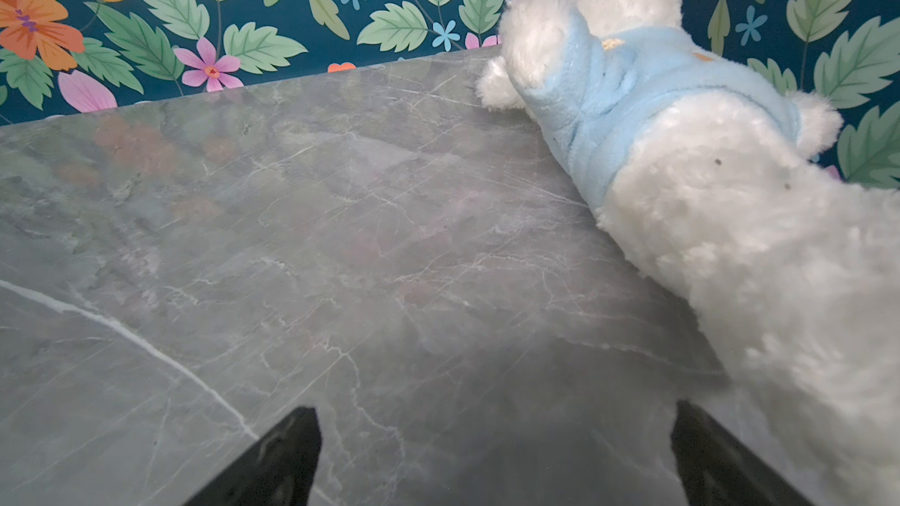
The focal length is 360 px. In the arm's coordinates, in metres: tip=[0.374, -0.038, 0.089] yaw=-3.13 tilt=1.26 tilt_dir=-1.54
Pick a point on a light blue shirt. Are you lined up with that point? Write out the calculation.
Light blue shirt: at (643, 98)
Where the gripper would land if lowered straight down: (496, 495)
Offset right in the image ≈ 0.065 m
Offset up in the image ≈ 0.106 m
Image right, in the arm's axes = (cos(yaw), sin(yaw)) = (cos(-3.13), sin(-3.13)) = (-1.000, -0.012)
Image up, in the arm's axes = (-sin(yaw), cos(yaw)) = (0.012, -1.000)
Move = offset right · image right + offset up · image up = 0.065 · (-1.000, -0.012) + 0.106 · (0.012, -1.000) = (-0.064, -0.107) m
Target = tip + move = (0.374, -0.038) + (-0.064, -0.107) = (0.310, -0.145) m
Distance to move = √((-0.064)² + (-0.107)²) = 0.125 m
Lined up (within 0.02 m)? 0.125 ≥ 0.02, so no
